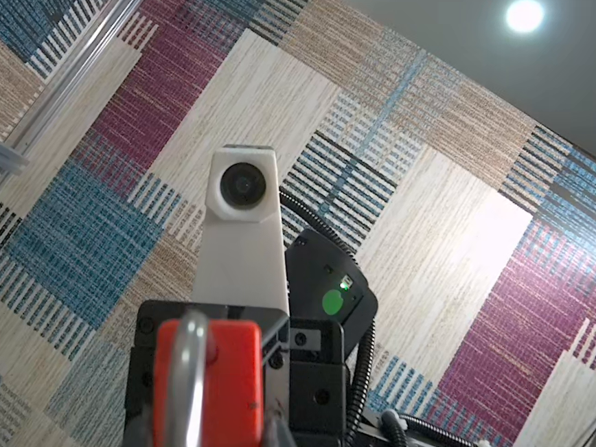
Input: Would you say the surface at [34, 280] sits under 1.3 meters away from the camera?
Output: yes
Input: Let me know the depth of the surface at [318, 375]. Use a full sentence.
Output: Measured from the camera, the surface at [318, 375] is 0.23 meters away.
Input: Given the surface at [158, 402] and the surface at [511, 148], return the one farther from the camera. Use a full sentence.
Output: From the camera's viewpoint, the farther of the surface at [158, 402] and the surface at [511, 148] is the surface at [511, 148].
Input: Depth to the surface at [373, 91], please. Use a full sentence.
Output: The surface at [373, 91] appears at a camera distance of 0.82 meters.
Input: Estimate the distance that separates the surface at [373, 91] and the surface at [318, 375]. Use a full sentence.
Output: A straight line from the surface at [373, 91] to the surface at [318, 375] would be 0.67 meters long.
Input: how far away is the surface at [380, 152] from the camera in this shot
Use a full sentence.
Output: Measured from the camera, the surface at [380, 152] is 0.81 meters away.
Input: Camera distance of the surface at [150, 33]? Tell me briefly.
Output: The surface at [150, 33] is at a depth of 0.79 meters.
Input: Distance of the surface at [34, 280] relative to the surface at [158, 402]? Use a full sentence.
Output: The surface at [158, 402] and the surface at [34, 280] are 0.77 meters apart.
